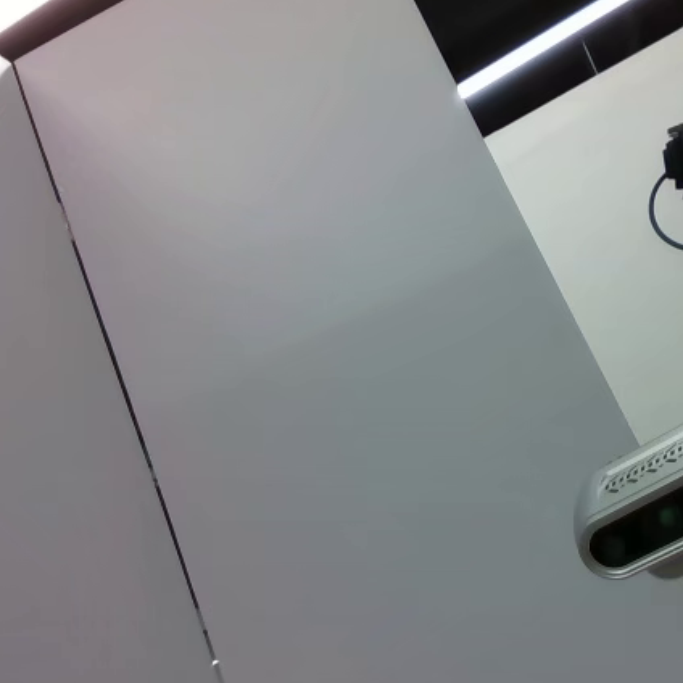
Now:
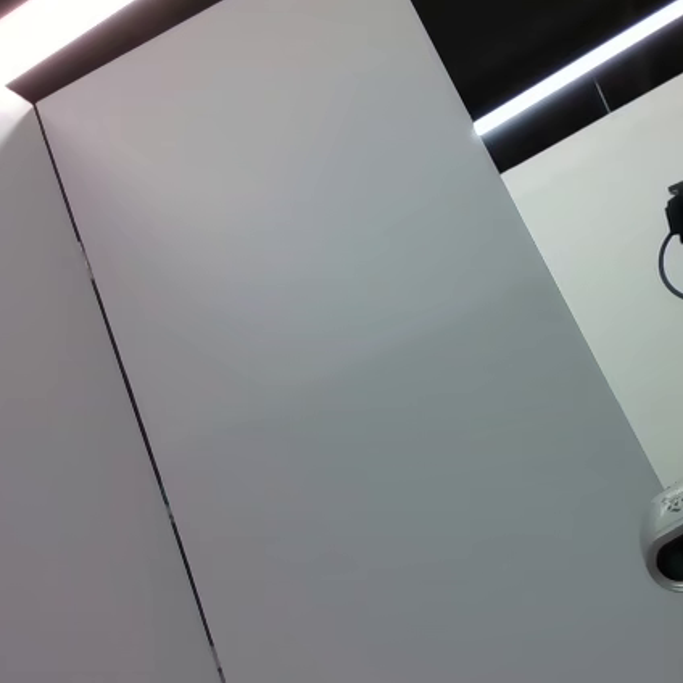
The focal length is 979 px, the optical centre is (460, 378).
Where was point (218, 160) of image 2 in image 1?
[200, 122]
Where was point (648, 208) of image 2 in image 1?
[634, 172]
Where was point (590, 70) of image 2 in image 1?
[576, 31]
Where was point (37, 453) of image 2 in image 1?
[21, 418]
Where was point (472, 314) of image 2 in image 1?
[457, 281]
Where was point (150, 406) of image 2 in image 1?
[134, 371]
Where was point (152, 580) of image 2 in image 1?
[137, 544]
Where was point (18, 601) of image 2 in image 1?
[4, 565]
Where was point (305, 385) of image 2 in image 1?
[289, 351]
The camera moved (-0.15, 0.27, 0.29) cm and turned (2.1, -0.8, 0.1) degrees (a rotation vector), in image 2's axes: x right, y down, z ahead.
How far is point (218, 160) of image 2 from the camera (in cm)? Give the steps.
Match in image 1: (200, 122)
Lens distortion: small
Without the rotation = (200, 122) rotated by (-2.1, 0.8, -0.1) degrees = (216, 161)
Disparity in x = 216 - 218 = -2 px, too small to triangulate
Estimated depth ≈ 101.1 cm
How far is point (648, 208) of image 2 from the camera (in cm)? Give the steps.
Match in image 1: (634, 172)
Lens distortion: small
Without the rotation = (634, 172) rotated by (-2.1, 0.8, -0.1) degrees = (647, 208)
Disparity in x = 647 - 648 = -1 px, too small to triangulate
Estimated depth ≈ 271.6 cm
